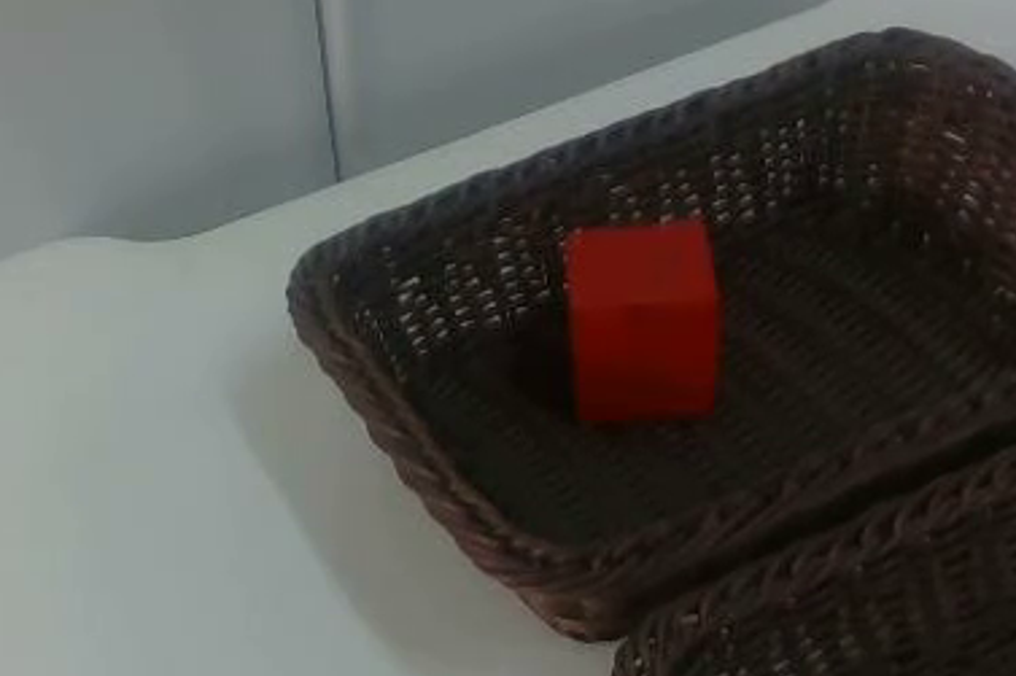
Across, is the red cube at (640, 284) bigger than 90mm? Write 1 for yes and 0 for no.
0
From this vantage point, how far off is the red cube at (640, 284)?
56.2cm, roughly.
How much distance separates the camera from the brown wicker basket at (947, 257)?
I'd say 63.6cm.
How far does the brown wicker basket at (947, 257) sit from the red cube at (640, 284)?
~15.1cm
